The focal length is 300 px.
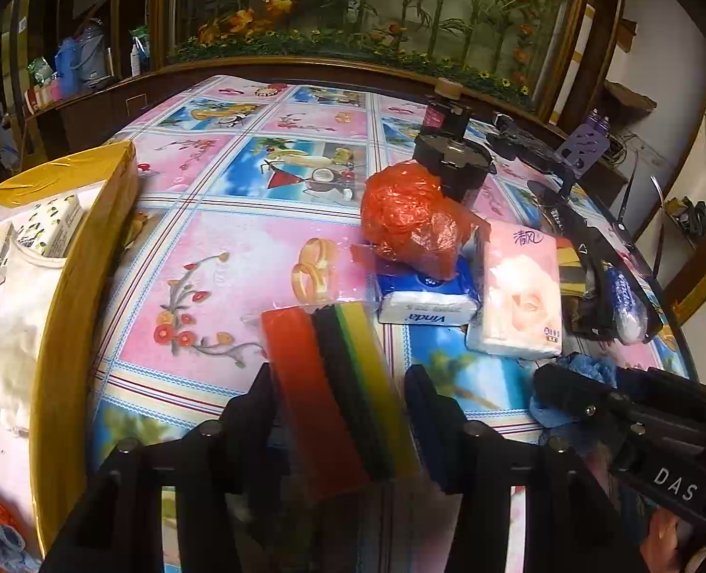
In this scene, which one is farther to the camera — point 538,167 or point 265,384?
point 538,167

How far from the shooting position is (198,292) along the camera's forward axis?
14.8 cm

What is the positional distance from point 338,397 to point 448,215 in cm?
9.8

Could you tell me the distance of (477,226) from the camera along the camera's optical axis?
15.1 centimetres

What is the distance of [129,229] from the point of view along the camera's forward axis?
169mm

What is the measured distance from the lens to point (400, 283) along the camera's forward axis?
144mm

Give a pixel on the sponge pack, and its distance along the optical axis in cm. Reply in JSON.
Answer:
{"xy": [340, 383], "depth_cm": 10.9}

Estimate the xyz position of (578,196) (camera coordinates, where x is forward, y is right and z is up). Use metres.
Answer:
(0.372, 0.379, 0.152)

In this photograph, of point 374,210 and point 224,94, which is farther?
point 224,94

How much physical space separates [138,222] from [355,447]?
8.27 inches

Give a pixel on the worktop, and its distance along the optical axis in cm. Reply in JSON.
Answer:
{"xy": [229, 239], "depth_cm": 17.7}

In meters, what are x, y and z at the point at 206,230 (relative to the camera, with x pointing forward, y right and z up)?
(0.180, -0.099, 0.039)

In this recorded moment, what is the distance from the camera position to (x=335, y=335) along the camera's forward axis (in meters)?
0.12

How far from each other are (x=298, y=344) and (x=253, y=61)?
4.169 ft

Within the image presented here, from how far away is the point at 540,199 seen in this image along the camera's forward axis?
21.5 centimetres

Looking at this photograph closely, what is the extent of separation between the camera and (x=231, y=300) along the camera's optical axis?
0.486 feet

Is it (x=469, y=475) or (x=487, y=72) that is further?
(x=487, y=72)

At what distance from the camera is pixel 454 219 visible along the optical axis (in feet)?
0.45

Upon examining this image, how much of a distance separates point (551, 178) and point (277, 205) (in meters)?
0.45
